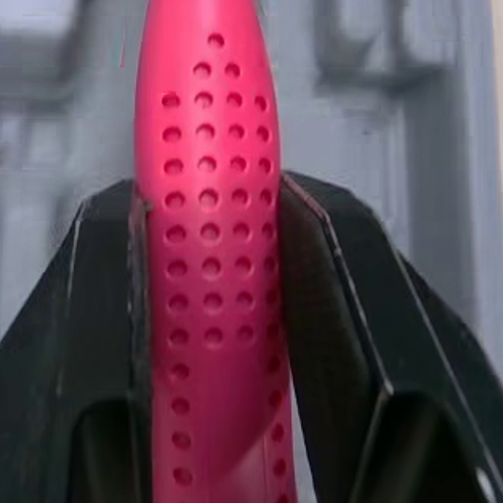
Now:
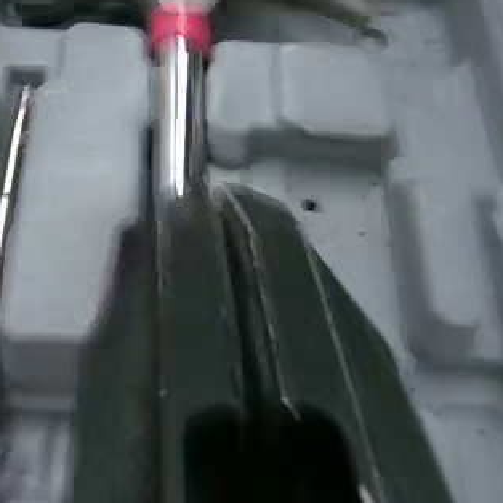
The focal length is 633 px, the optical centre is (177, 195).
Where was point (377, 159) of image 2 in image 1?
out of view
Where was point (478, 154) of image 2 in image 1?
out of view
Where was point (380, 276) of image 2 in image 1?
[301, 5]
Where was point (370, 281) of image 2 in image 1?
[293, 8]
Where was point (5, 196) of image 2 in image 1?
out of view
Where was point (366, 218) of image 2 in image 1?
out of view
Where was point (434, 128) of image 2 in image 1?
out of view
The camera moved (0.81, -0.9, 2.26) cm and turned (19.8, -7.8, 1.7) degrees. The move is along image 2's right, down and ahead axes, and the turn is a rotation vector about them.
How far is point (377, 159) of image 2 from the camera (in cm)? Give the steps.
Match in image 1: out of view, so can't triangulate
Depth ≈ 11.8 cm
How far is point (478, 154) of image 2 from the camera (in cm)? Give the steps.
Match in image 1: out of view, so can't triangulate
Depth ≈ 12.2 cm
